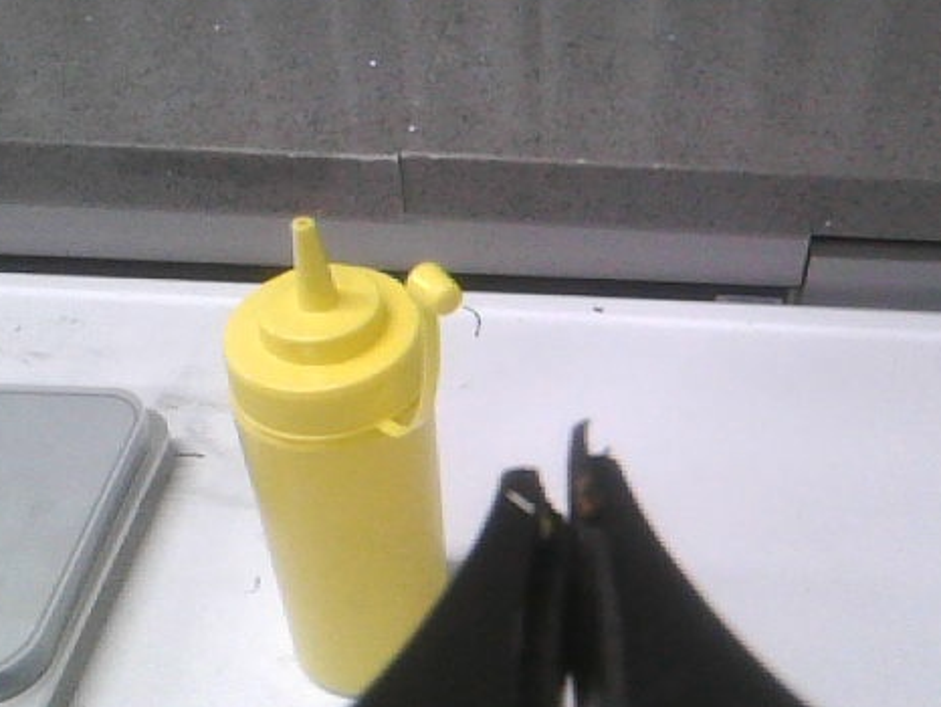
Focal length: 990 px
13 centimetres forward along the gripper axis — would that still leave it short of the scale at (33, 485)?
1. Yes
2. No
1
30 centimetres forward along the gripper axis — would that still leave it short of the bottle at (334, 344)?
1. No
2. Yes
1
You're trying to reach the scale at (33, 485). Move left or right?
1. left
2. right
1
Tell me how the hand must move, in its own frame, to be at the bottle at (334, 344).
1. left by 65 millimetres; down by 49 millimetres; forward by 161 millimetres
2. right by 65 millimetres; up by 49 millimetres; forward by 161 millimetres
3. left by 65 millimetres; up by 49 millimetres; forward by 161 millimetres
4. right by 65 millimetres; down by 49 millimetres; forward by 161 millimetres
1
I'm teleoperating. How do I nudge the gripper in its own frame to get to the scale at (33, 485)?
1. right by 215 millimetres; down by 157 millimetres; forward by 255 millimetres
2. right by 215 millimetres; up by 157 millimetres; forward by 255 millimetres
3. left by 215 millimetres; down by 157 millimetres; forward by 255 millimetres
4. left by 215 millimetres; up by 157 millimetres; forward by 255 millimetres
3
